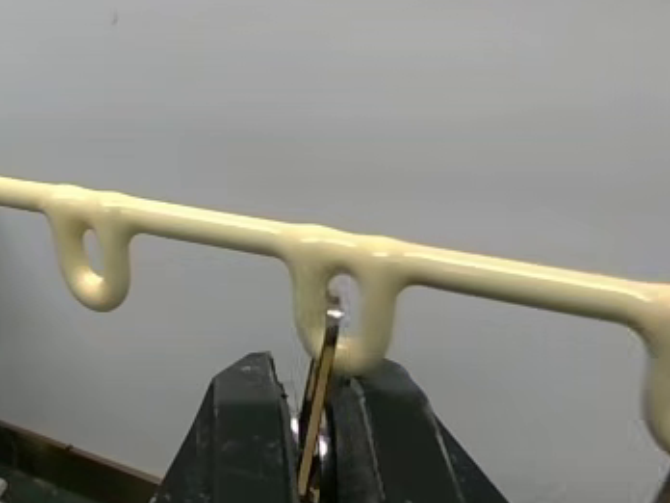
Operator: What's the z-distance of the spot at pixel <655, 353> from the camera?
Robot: Roughly 8.8 centimeters.
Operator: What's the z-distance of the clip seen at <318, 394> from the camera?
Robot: Roughly 8.9 centimeters.
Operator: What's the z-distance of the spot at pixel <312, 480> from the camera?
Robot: Roughly 8.4 centimeters.
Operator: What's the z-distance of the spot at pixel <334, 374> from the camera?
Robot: Roughly 9.0 centimeters.
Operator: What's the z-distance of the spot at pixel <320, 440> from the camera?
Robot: Roughly 8.6 centimeters.
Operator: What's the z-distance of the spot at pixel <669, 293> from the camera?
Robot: Roughly 8.8 centimeters.
